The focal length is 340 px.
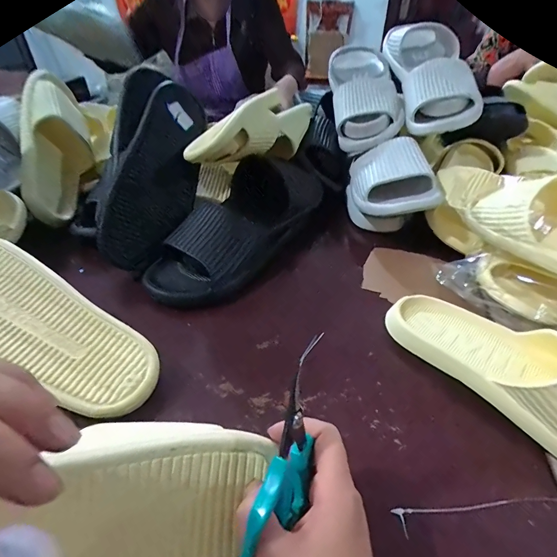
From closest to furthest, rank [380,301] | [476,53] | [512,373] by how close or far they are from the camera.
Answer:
1. [512,373]
2. [380,301]
3. [476,53]

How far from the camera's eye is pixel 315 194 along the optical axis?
0.512 metres

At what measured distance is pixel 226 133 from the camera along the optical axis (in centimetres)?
39.4

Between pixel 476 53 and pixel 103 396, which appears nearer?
pixel 103 396

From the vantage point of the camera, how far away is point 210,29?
0.911 metres

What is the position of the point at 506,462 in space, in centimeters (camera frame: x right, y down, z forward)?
(18.4, 14.9, 27.5)

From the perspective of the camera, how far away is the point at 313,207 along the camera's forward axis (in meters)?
0.509

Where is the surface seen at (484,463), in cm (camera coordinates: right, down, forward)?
(16.5, 14.9, 27.5)

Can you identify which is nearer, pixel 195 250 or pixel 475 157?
pixel 195 250

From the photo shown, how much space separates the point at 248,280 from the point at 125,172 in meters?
0.207

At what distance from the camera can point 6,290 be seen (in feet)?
1.090

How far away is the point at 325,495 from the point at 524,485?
18.1cm

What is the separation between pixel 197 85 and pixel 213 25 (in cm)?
15.0

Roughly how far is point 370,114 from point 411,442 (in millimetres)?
461

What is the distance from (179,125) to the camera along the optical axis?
0.478 m

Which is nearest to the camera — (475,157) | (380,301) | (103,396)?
(103,396)

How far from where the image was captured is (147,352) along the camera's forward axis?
315 mm

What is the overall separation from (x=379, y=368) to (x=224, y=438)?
19.0cm

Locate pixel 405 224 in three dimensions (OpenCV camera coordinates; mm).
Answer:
(199, -85, 534)

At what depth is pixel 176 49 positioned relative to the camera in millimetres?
904

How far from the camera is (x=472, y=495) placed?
0.845ft

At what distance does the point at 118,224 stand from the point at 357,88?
45.7 centimetres
